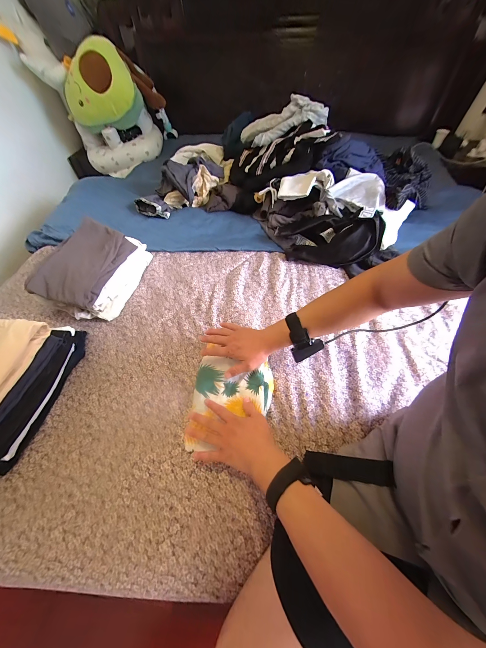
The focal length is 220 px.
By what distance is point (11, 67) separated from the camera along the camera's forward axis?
1.068 metres

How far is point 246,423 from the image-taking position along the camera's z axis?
410 mm

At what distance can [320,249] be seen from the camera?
2.275ft

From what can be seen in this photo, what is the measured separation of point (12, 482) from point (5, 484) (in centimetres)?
1.2

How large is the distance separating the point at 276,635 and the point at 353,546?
189 mm

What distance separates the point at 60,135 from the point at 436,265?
1952mm

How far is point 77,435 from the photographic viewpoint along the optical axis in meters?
0.461

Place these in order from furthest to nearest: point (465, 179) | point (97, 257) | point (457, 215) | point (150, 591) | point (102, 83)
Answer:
point (465, 179), point (102, 83), point (457, 215), point (97, 257), point (150, 591)

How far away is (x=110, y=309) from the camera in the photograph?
0.632 m

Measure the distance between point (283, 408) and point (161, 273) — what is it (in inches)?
21.87

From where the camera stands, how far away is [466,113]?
1.254 m

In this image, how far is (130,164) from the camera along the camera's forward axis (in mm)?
1278

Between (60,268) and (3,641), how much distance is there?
3.927 ft

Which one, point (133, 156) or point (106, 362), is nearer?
point (106, 362)

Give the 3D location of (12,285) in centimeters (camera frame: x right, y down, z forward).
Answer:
(-74.3, -12.5, 71.9)

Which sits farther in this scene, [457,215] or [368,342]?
[457,215]

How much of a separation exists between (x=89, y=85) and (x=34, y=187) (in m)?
0.651

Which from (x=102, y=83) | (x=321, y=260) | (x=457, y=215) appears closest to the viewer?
(x=321, y=260)

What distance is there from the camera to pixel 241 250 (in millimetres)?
786

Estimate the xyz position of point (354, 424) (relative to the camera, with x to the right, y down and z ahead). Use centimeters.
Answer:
(23.5, 21.2, 47.2)

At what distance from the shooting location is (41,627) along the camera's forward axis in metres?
0.755

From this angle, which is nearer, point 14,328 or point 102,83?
point 14,328

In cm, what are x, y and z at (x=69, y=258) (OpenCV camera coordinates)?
(-46.7, -17.7, 60.2)
